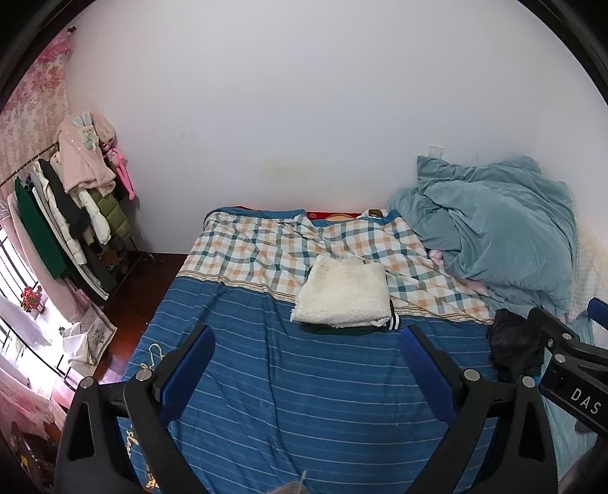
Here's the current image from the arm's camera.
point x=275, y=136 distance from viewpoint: 39.2 inches
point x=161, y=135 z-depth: 40.0 inches
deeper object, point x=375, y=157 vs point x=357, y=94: point x=375, y=157
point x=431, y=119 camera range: 31.3 inches
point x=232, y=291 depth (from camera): 32.8 inches
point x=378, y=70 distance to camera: 27.7 inches
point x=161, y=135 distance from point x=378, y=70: 46.3 inches
